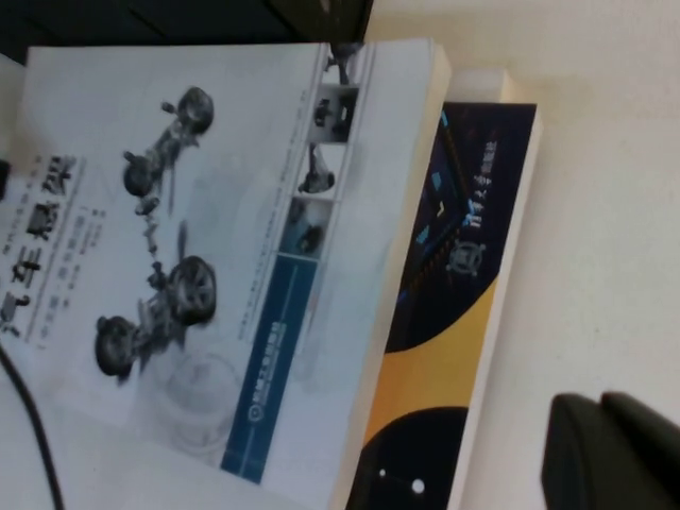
Let me know the depth of the surface at (x=346, y=193). Use cm. Leave out the unit. Answer: 26.9
Estimate the camera's range to the surface at (x=428, y=163). Use cm. Leave out the unit. Answer: 26.8
Need to know the nearer one: the surface at (x=553, y=63) or the surface at (x=659, y=275). Answer: surface at (x=659, y=275)
Given the surface at (x=499, y=36) and the surface at (x=490, y=250), return the one farther from the camera. Answer: surface at (x=499, y=36)
How far is the surface at (x=523, y=137) to the surface at (x=553, y=63) in cm? Leave out the unit. Answer: 5.9
Estimate the distance between the camera and the surface at (x=523, y=137). Use cm. Leave out the unit. Answer: 25.4
